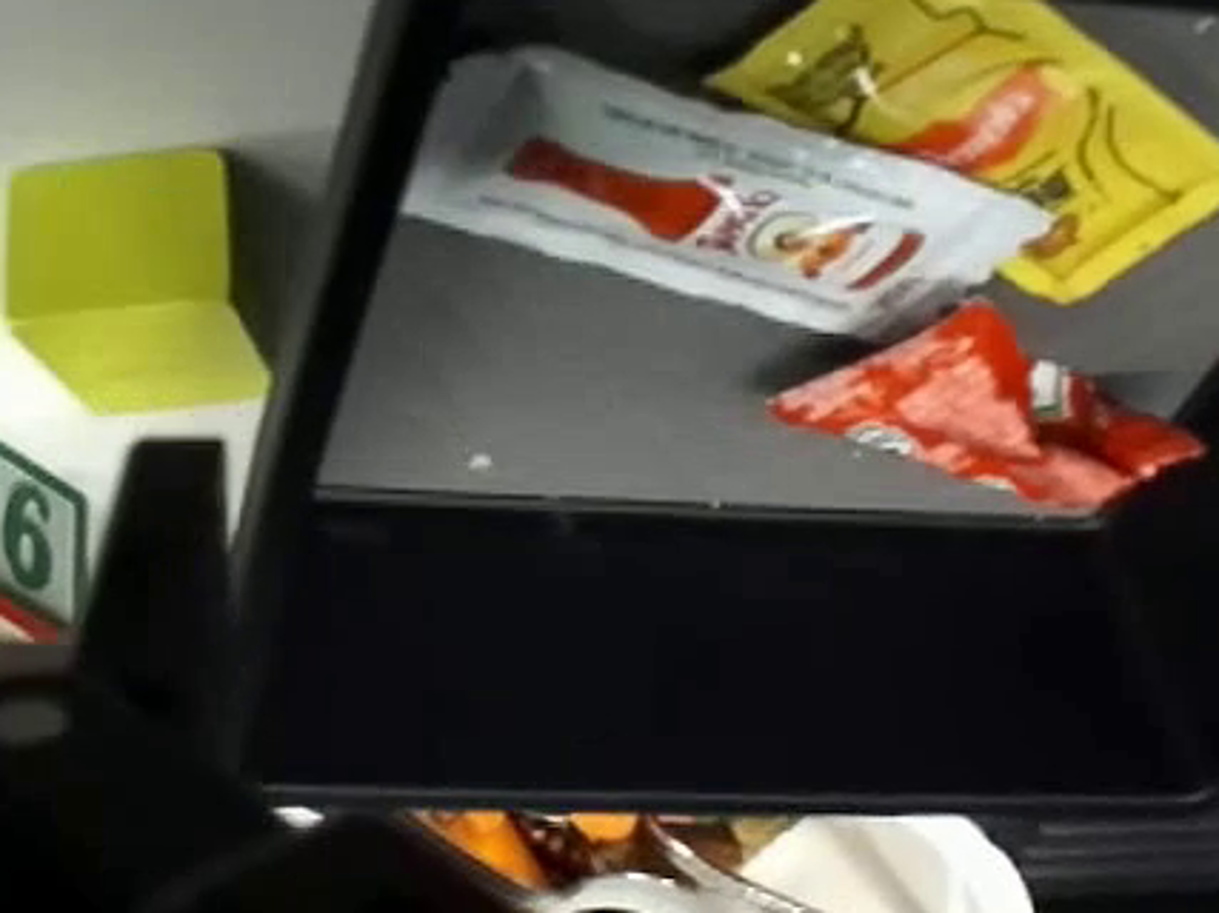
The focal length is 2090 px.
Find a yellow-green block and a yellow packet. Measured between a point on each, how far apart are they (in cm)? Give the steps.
Yellow-green block: at (124, 261), depth ≈ 28.1 cm
Yellow packet: at (1120, 158), depth ≈ 26.4 cm
Offset in the image plane ≈ 12.8 cm
Depth offset = 28.1 - 26.4 = 1.7 cm
Straight-line distance = √(offset in the image plane² + depth offset²) = √(12.8² + 1.7²) = 12.9 cm
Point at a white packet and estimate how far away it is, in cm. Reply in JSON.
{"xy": [678, 192], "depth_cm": 25.5}
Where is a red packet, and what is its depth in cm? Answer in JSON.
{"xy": [963, 398], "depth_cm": 29.6}
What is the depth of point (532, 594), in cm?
33.0
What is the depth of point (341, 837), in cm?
9.8
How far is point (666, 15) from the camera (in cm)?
24.0
